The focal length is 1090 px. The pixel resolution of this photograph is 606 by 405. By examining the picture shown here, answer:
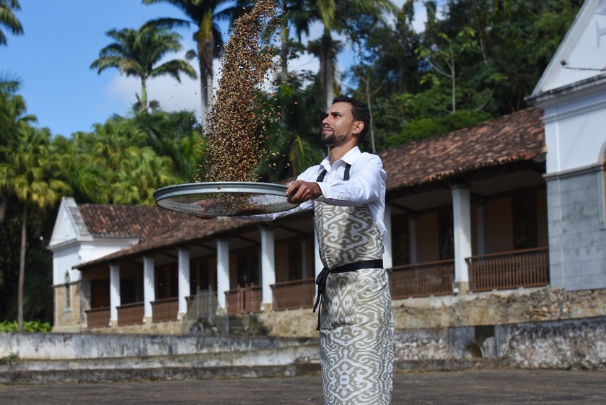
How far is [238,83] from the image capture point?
4696mm

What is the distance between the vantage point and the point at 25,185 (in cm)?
3984

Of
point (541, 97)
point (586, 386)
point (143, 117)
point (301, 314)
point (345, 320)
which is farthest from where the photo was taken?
point (143, 117)

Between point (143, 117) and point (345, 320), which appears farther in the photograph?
point (143, 117)

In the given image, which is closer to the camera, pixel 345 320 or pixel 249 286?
pixel 345 320

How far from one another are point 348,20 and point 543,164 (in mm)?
21023

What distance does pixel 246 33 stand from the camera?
492 centimetres

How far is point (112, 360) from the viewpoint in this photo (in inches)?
628

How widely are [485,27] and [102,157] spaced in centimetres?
1705

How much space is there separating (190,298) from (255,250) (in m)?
3.47

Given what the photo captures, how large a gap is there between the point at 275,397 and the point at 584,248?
10.8m

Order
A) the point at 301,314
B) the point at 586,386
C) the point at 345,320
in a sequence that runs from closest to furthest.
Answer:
the point at 345,320, the point at 586,386, the point at 301,314

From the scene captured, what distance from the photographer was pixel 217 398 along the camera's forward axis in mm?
9638

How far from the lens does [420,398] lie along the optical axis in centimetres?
936

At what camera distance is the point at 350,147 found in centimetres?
430

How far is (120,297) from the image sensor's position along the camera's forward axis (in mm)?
39088

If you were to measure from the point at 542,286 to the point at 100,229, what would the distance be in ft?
73.5

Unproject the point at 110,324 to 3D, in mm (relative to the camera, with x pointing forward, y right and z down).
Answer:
(36306, -6471, 4089)

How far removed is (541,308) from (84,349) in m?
9.14

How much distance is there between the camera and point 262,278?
29946 millimetres

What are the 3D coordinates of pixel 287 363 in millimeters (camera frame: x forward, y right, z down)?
(15678, -224, 2323)

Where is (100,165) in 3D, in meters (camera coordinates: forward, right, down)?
(45.94, -8.58, -1.56)

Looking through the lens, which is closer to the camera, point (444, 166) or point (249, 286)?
point (444, 166)
